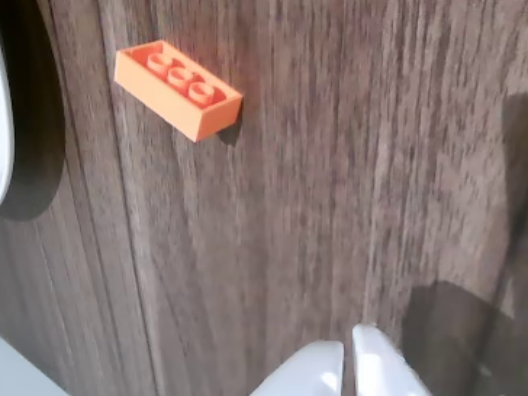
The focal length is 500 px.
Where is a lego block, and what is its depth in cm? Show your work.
Pixel: (157, 71)
Edges: (122, 50), (229, 125)
Apparent span = sqrt((229 - 122)**2 + (125 - 50)**2) = 131 px
Real span ~ 3.9 cm
Distance = focal length * real span / apparent span = 500 * 3.9 / 131 = 14.9 cm
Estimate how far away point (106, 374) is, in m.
0.29
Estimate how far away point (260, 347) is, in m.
0.19
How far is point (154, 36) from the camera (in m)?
0.16
